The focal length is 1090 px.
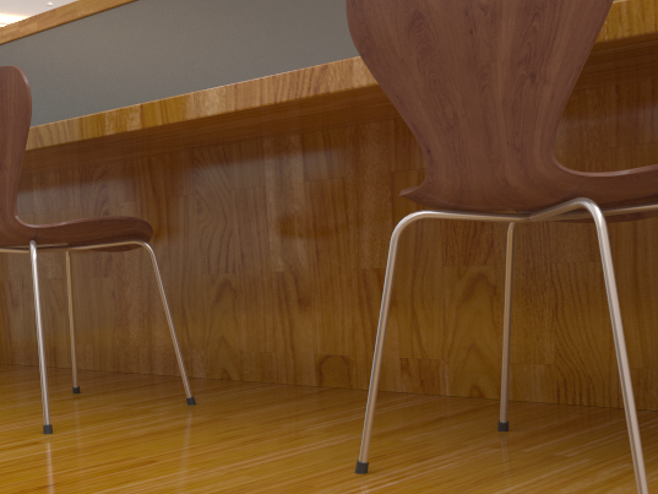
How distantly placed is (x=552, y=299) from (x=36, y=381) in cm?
139

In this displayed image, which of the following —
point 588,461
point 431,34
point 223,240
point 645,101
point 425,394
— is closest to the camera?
point 431,34

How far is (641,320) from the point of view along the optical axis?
1.92 m

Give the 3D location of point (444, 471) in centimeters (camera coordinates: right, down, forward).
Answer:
(16, 31, 151)

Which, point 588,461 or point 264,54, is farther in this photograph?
point 264,54

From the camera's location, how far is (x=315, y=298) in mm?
2399

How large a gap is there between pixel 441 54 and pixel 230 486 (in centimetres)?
63

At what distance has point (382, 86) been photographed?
1.49 meters

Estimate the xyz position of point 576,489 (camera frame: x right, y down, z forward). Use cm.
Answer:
(30, 30, 137)

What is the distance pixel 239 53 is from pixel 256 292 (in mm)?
567

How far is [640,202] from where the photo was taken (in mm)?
1582

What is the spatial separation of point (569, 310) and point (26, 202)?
174 centimetres

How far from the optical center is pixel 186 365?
269 cm

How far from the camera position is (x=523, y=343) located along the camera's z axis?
2066mm

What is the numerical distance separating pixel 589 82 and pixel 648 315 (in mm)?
405

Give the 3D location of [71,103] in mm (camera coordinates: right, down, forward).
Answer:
(-724, -405, 3025)

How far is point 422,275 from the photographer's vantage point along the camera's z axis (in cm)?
221

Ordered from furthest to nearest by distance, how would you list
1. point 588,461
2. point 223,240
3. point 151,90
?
point 151,90, point 223,240, point 588,461

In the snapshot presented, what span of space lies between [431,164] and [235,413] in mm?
821

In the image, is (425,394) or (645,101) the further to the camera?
(425,394)

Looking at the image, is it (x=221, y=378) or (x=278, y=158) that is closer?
(x=278, y=158)

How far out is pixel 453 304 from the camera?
7.10 feet

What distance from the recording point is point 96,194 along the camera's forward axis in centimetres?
290
